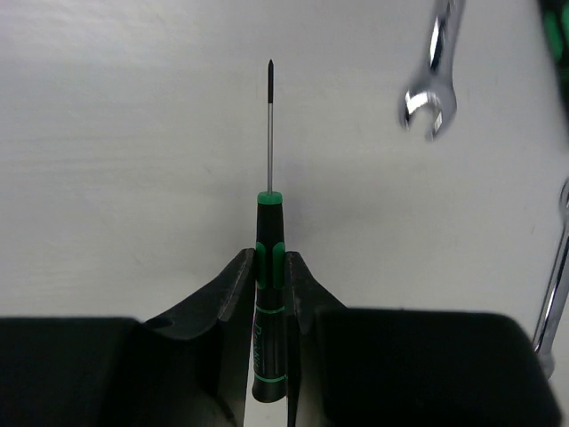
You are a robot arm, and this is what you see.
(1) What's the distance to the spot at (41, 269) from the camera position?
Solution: Approx. 16.4 centimetres
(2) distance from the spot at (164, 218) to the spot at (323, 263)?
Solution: Approx. 8.6 centimetres
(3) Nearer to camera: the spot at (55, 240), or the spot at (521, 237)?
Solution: The spot at (55, 240)
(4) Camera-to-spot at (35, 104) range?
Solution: Approx. 14.4 centimetres
